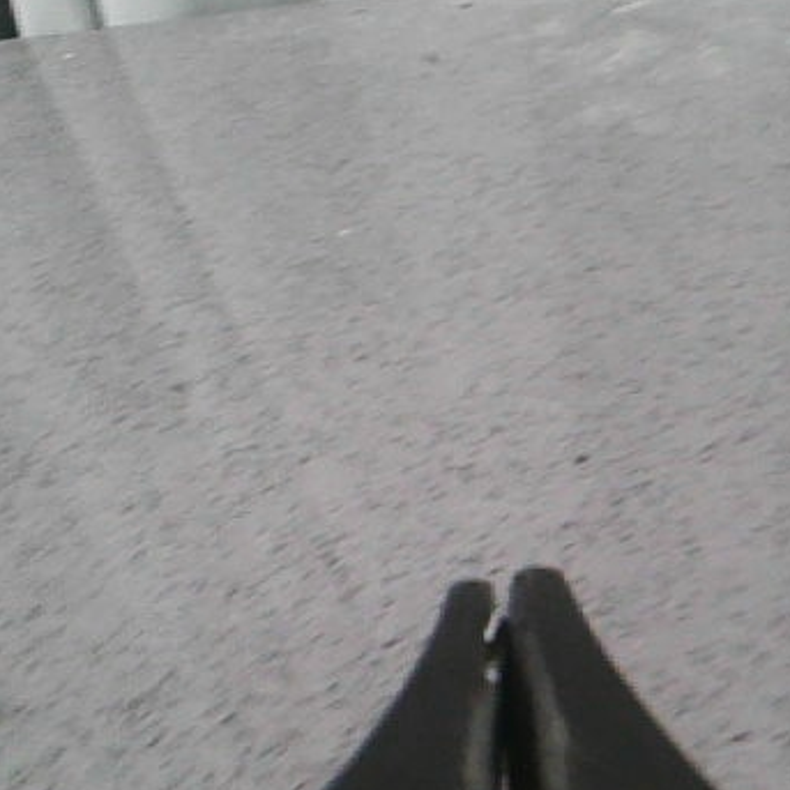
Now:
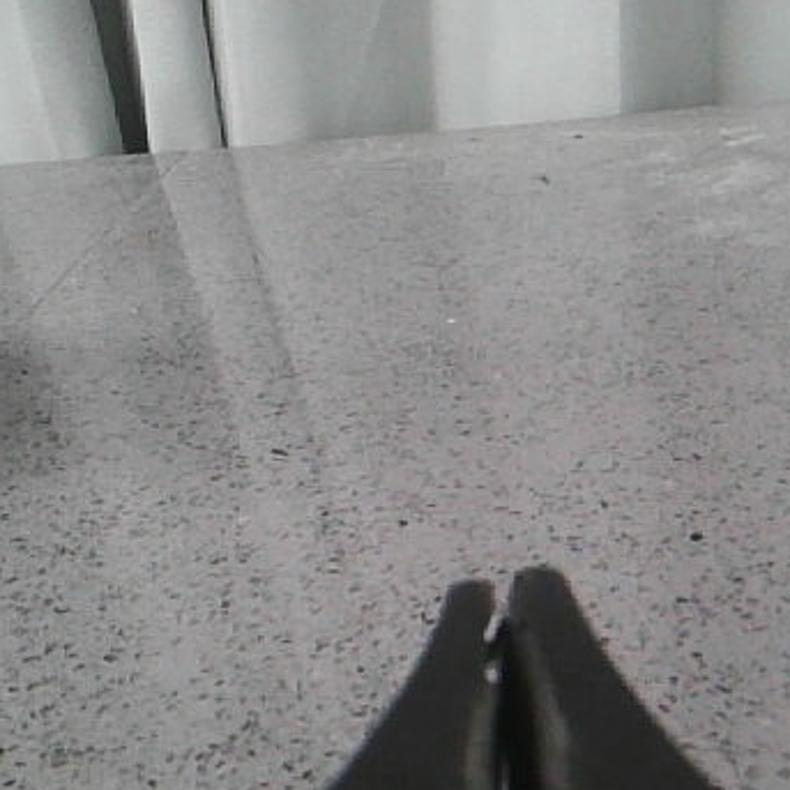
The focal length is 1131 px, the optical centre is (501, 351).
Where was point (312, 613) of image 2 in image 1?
[222, 559]
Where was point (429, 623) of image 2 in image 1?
[336, 565]
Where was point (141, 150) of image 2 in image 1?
[11, 36]
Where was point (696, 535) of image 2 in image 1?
[580, 458]
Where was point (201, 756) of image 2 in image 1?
[127, 709]
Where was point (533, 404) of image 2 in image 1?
[427, 323]
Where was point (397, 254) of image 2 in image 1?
[287, 154]
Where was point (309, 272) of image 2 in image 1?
[199, 179]
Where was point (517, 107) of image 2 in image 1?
out of view
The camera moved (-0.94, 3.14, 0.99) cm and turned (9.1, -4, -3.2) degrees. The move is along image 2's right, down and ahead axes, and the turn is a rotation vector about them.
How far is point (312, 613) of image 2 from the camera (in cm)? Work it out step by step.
Same point in image 1: (222, 559)
Lens distortion: small
Without the rotation = (222, 559) rotated by (-9.1, 4, 3.2) degrees = (278, 733)
Disparity in y = 733 - 613 = 120 px
Pixels from centre = 733 - 351 = 382 px
Depth = (focal length · move down - pixels from centre · move ahead) / disparity = (1131 · 3.14 - 382 · 0.99) / 120 = (3551.34 - 378.18) / 120 = 3173.16 / 120 = 26.4 cm
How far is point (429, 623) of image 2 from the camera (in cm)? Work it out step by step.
Same point in image 1: (336, 565)
Lens distortion: small
Without the rotation = (336, 565) rotated by (-9.1, 4, 3.2) degrees = (393, 748)
Disparity in y = 748 - 623 = 125 px
Pixels from centre = 748 - 351 = 397 px
Depth = (focal length · move down - pixels from centre · move ahead) / disparity = (1131 · 3.14 - 397 · 0.99) / 125 = (3551.34 - 393.03) / 125 = 3158.31 / 125 = 25.3 cm
